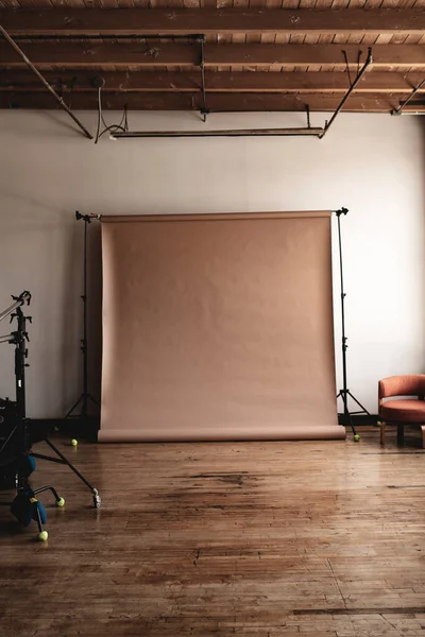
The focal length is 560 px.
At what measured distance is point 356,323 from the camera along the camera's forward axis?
6496 mm

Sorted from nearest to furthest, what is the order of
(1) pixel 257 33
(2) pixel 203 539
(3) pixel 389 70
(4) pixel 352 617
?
(4) pixel 352 617 → (2) pixel 203 539 → (1) pixel 257 33 → (3) pixel 389 70

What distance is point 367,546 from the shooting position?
10.5 ft

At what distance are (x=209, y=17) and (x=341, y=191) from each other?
264cm

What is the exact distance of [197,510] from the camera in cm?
385

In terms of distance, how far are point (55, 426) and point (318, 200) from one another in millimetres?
4001

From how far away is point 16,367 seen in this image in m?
3.64

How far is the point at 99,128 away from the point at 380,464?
4733mm

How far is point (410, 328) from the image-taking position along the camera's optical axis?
256 inches

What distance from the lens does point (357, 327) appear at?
21.3 ft

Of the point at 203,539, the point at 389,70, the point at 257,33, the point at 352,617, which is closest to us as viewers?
the point at 352,617

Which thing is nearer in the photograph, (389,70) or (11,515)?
(11,515)

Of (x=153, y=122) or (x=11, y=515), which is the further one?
(x=153, y=122)

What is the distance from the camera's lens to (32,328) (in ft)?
21.3

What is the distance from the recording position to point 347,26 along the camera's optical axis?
15.3 feet

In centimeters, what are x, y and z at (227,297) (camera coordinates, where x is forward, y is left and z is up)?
(622, -17, 23)

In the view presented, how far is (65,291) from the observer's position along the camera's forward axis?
256 inches

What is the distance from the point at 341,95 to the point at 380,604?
18.4ft

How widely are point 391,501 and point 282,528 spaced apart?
94cm

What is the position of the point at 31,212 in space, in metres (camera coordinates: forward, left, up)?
(6.50, 2.10, 1.23)

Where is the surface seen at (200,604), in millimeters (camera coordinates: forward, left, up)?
(2598, 57, -1328)

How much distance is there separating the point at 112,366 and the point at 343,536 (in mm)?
3491

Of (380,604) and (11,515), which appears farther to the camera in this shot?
(11,515)
